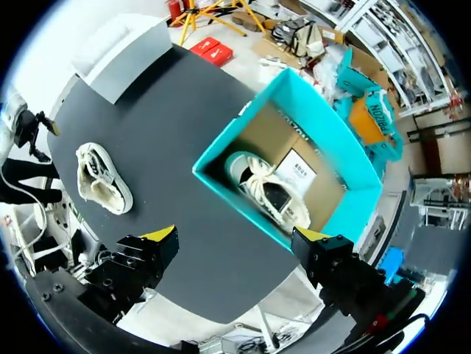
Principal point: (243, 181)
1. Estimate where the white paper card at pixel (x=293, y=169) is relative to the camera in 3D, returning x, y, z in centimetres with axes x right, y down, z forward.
(15.8, -1.6, 41.5)
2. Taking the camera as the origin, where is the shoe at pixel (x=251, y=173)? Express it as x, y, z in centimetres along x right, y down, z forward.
(3.1, -0.3, 33.7)
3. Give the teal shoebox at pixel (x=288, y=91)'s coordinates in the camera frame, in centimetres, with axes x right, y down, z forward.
(12.4, -19.8, 31.8)
